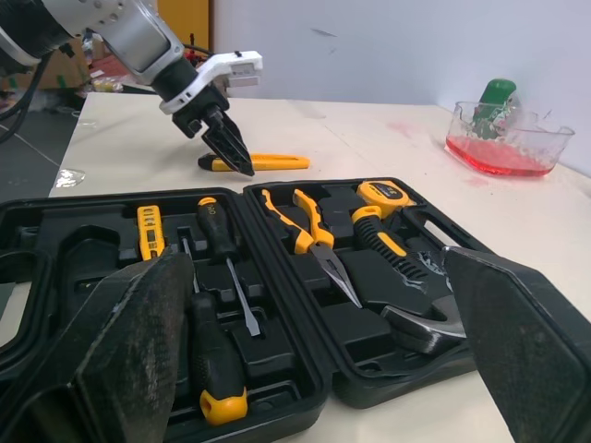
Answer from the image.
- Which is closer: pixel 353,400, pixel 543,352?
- pixel 543,352
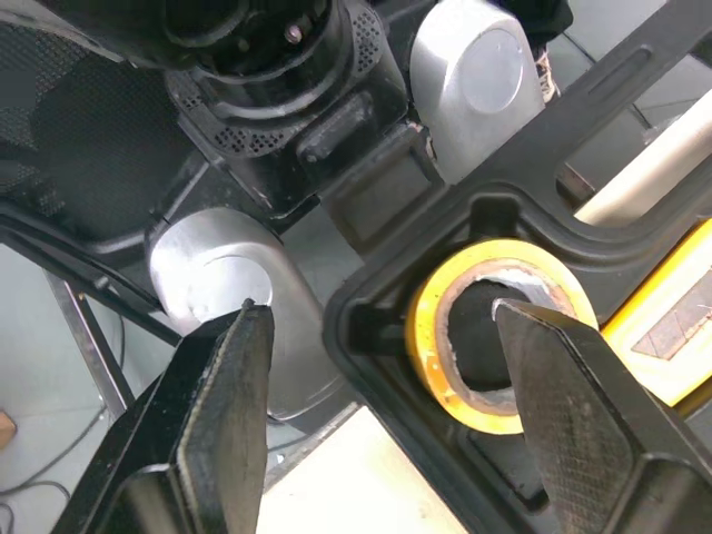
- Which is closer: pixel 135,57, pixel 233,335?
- pixel 233,335
